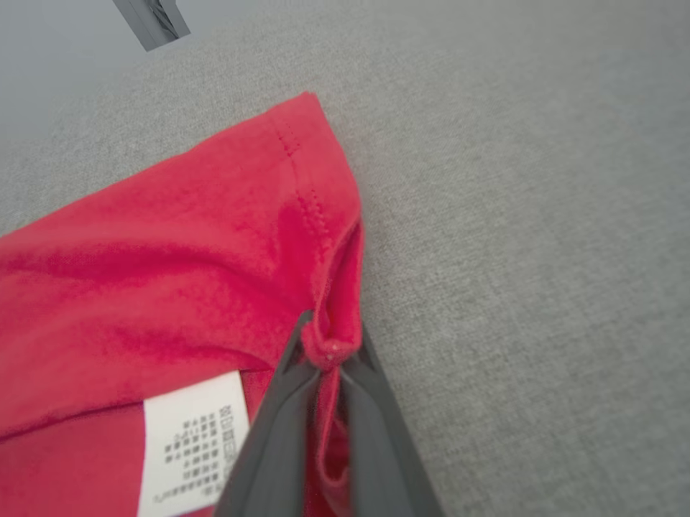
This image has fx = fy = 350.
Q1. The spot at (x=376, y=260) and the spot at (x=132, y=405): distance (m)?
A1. 0.080 metres

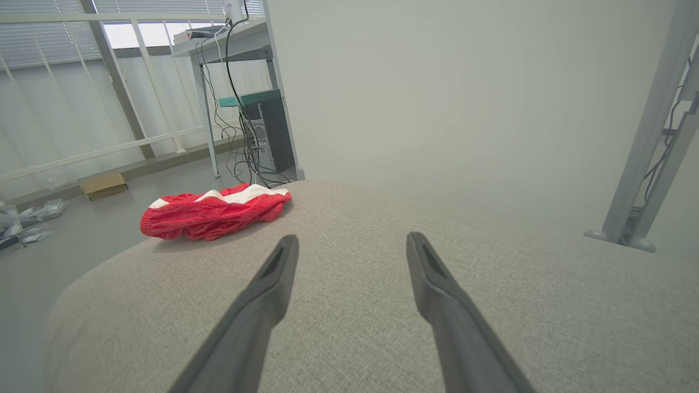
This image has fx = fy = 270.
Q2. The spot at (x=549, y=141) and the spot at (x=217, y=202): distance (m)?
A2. 0.597 metres

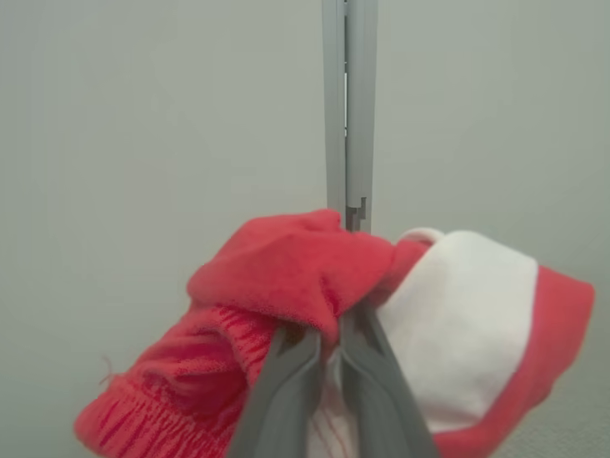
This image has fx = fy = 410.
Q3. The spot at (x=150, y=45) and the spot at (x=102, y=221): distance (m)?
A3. 0.203 metres

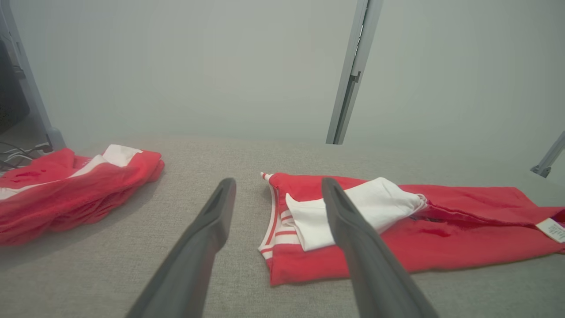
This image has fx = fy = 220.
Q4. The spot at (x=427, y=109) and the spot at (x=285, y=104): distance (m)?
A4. 0.507 metres

